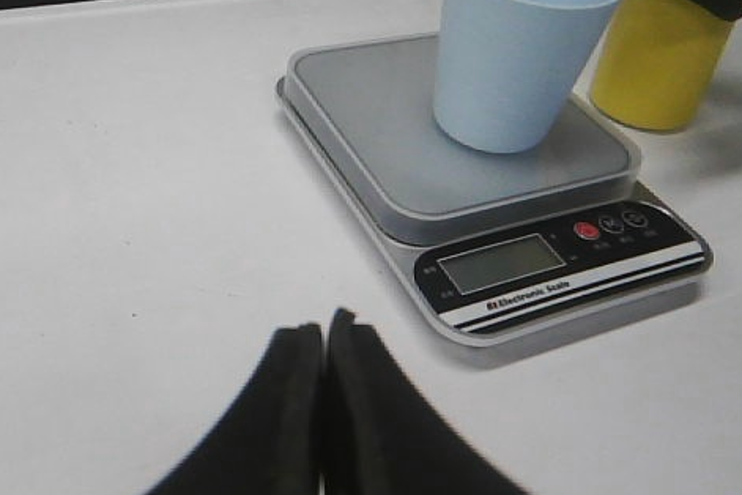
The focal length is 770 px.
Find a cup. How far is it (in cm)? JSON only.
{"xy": [519, 66], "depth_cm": 32.9}
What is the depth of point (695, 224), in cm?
40.6
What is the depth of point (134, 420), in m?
0.286
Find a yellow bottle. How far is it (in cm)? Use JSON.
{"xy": [662, 48], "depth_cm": 43.6}
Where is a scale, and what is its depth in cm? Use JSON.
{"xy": [508, 248], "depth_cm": 34.6}
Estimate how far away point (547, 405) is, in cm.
30.9
